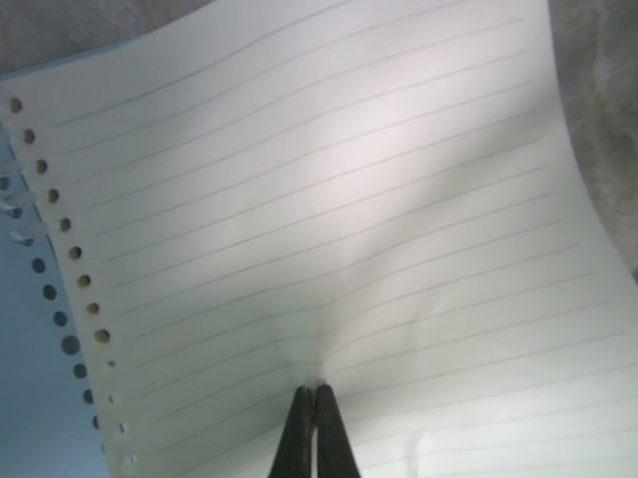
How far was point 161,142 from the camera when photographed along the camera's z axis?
3.34 inches

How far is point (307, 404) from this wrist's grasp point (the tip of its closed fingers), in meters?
0.011

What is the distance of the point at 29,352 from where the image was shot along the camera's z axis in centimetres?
8.2

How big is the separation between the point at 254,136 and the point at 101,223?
0.182ft

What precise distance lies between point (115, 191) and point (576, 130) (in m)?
0.144

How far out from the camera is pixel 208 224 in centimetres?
8.4

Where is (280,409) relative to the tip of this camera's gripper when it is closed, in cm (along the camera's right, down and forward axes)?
(-1.1, 0.0, -0.9)

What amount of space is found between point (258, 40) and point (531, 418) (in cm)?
13.9

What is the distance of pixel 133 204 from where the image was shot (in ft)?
0.279

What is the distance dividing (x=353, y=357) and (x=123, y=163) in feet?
0.309

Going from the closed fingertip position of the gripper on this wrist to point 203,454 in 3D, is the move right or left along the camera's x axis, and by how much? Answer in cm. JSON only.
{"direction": "left", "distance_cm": 3.5}

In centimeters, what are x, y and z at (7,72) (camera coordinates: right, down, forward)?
(-9.7, -4.9, 8.2)

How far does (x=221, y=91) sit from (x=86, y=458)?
119 millimetres

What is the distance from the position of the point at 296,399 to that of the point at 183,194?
0.234 feet

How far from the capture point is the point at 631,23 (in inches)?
3.07

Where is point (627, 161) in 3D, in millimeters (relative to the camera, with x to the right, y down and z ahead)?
(92, -22, 82)

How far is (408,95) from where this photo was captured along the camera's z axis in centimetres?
8.2

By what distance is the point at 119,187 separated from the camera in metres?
0.085

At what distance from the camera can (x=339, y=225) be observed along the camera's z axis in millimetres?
84

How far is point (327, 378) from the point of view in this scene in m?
0.087

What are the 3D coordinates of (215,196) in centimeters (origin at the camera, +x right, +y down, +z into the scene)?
(-3.3, -1.2, 8.4)
